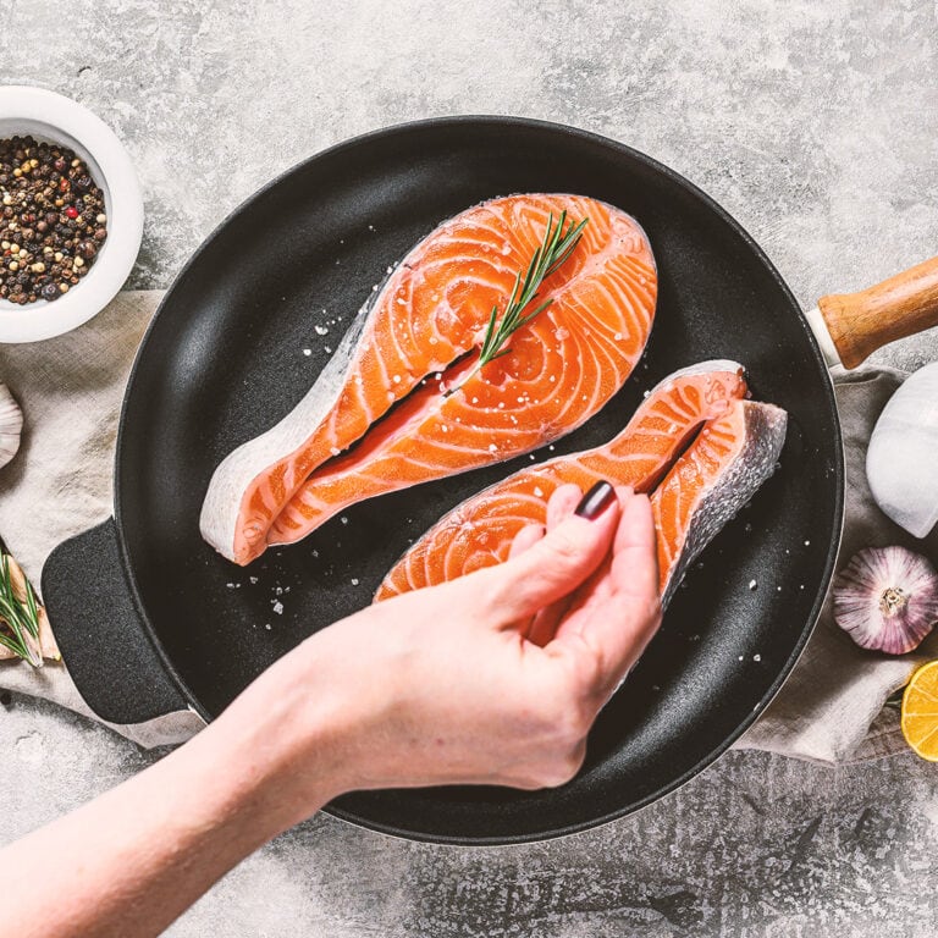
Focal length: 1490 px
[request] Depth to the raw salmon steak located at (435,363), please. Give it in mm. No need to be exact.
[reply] 568 millimeters
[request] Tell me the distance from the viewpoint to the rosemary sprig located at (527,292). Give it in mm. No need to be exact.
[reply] 558 millimeters
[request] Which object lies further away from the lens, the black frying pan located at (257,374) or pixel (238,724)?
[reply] the black frying pan located at (257,374)
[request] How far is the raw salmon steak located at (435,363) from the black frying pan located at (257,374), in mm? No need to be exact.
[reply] 74 millimeters
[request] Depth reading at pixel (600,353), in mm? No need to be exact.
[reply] 574 millimeters
